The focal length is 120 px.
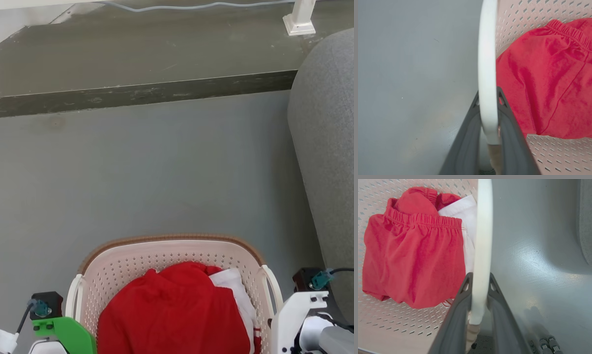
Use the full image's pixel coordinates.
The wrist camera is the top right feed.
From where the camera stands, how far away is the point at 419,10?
378mm

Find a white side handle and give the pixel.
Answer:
[486,61]

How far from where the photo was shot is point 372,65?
0.39m

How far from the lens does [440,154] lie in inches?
14.75

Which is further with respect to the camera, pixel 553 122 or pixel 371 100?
pixel 371 100

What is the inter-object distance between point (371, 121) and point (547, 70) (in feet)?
1.62

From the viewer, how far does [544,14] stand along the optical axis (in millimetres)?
156

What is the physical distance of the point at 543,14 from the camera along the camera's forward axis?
155mm

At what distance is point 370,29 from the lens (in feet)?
1.27

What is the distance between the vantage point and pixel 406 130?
378mm

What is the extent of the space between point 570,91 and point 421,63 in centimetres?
38.2

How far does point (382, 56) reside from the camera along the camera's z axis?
0.39 m

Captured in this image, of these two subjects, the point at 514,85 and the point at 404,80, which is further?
the point at 404,80

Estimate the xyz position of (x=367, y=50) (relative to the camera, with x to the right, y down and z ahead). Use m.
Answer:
(-0.341, -0.118, 0.387)

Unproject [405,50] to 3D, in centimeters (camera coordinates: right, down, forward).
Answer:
(-21.5, -11.5, 38.2)

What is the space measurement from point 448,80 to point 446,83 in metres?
0.01

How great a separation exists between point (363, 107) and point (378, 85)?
85 millimetres

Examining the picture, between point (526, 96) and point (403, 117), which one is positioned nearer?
point (526, 96)
